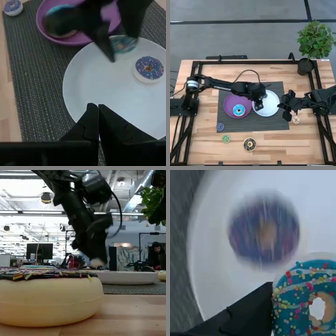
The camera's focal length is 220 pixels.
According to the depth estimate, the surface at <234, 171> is 149 mm from the camera.
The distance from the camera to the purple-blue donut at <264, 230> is 137 mm.
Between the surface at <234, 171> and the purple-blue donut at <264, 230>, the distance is 45 mm.
